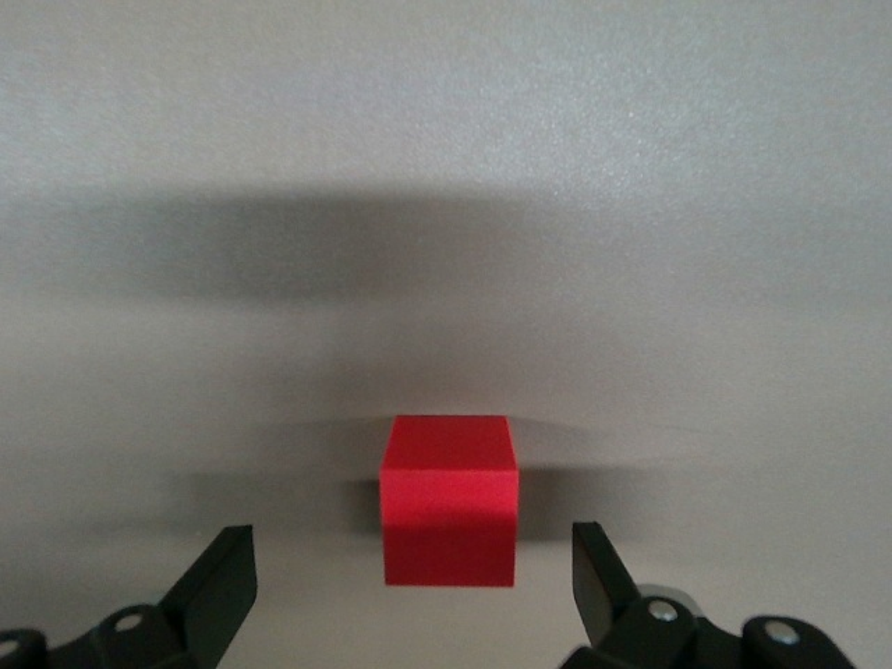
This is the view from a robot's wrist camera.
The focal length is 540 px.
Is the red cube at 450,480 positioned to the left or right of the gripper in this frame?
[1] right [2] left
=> 1
